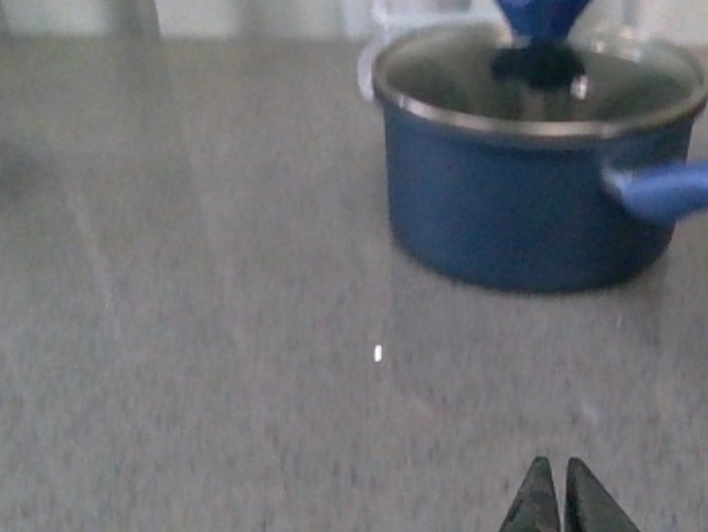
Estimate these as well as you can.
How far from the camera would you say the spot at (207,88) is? 68.3 centimetres
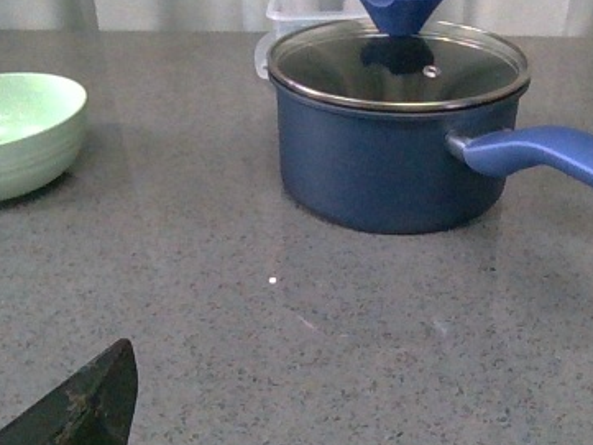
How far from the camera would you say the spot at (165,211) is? 44.6 centimetres
